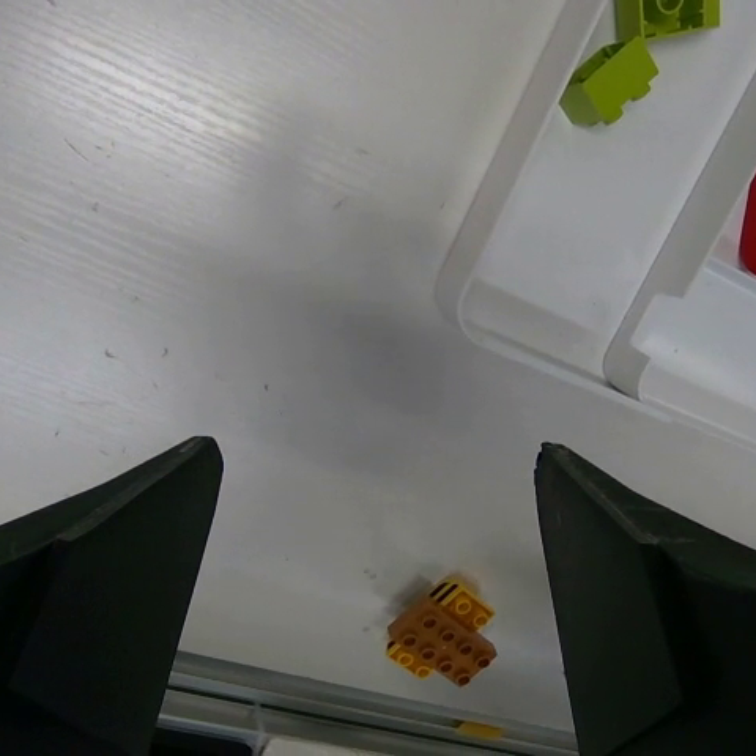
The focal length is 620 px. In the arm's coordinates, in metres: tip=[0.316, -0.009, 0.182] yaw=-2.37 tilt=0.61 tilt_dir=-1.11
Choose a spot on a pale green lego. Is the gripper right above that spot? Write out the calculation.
Pale green lego: at (613, 77)
Spot straight below the gripper: (314, 314)
Gap right in the picture ≈ 0.129 m
Gap up in the picture ≈ 0.107 m
Picture right, in the arm's axes = (cos(yaw), sin(yaw)) = (cos(-2.37), sin(-2.37)) = (-0.717, -0.697)
Picture up, in the arm's axes = (-sin(yaw), cos(yaw)) = (0.697, -0.717)
Move = gap right × picture right + gap up × picture up = 0.129 × (-0.717, -0.697) + 0.107 × (0.697, -0.717) = (-0.018, -0.167) m
Target = tip + move = (0.316, -0.009) + (-0.018, -0.167) = (0.298, -0.176) m
Distance to move = √((-0.018)² + (-0.167)²) = 0.168 m
Lined up (within 0.02 m)? 0.168 ≥ 0.02, so no
